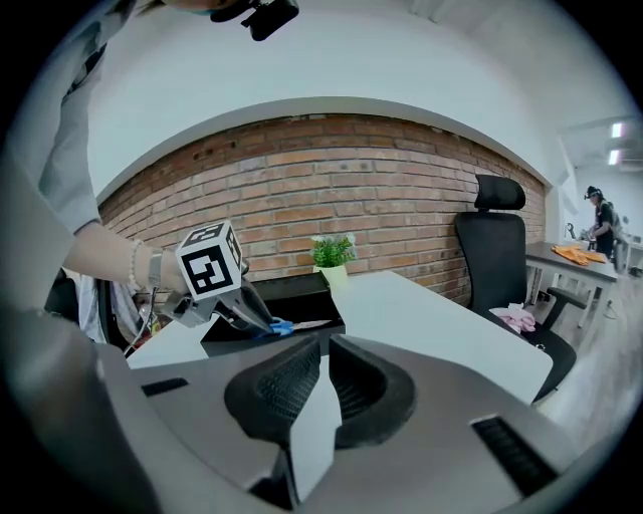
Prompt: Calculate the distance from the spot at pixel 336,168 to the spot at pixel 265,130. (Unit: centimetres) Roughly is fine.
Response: 35 centimetres.

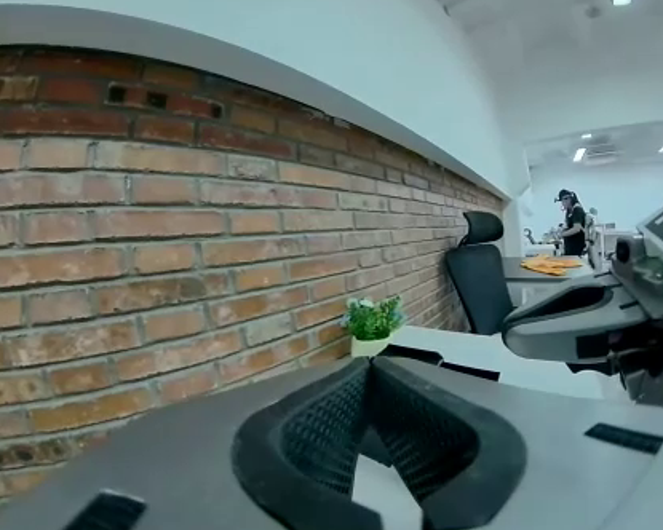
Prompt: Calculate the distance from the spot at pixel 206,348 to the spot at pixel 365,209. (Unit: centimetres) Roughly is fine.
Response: 57 centimetres.

